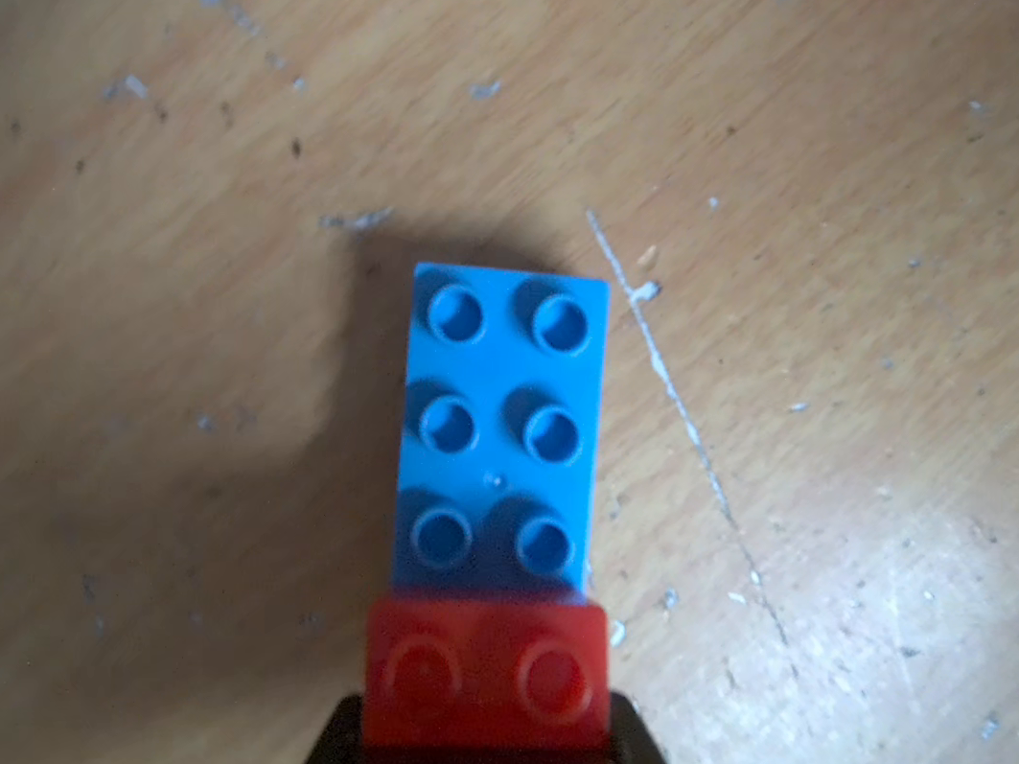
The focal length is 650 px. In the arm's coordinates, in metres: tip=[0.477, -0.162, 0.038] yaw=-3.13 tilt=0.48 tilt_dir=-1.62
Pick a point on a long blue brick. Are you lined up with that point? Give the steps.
Long blue brick: pixel (509, 334)
Spot straight below the gripper: (470, 723)
Offset right in the picture ≈ 0.007 m
Offset up in the picture ≈ 0.054 m
Picture right, in the arm's axes = (cos(yaw), sin(yaw)) = (cos(-3.13), sin(-3.13)) = (-1.000, -0.012)
Picture up, in the arm's axes = (-sin(yaw), cos(yaw)) = (0.012, -1.000)
Move = offset right × picture right + offset up × picture up = 0.007 × (-1.000, -0.012) + 0.054 × (0.012, -1.000) = (-0.006, -0.054) m
New position = tip + move = (0.477, -0.162) + (-0.006, -0.054) = (0.471, -0.216) m
Distance to move = √((-0.006)² + (-0.054)²) = 0.054 m
Lined up (within 0.02 m)? 0.054 ≥ 0.02, so no
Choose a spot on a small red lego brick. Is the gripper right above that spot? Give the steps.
Small red lego brick: pixel (483, 673)
Spot straight below the gripper: (470, 723)
Offset right in the picture ≈ 0.001 m
Offset up in the picture ≈ 0.012 m
Picture right, in the arm's axes = (cos(yaw), sin(yaw)) = (cos(-3.13), sin(-3.13)) = (-1.000, -0.012)
Picture up, in the arm's axes = (-sin(yaw), cos(yaw)) = (0.012, -1.000)
Move = offset right × picture right + offset up × picture up = 0.001 × (-1.000, -0.012) + 0.012 × (0.012, -1.000) = (-0.001, -0.012) m
New position = tip + move = (0.477, -0.162) + (-0.001, -0.012) = (0.476, -0.174) m
Distance to move = √((-0.001)² + (-0.012)²) = 0.012 m
Lined up (within 0.02 m)? 0.012 < 0.02, so yes
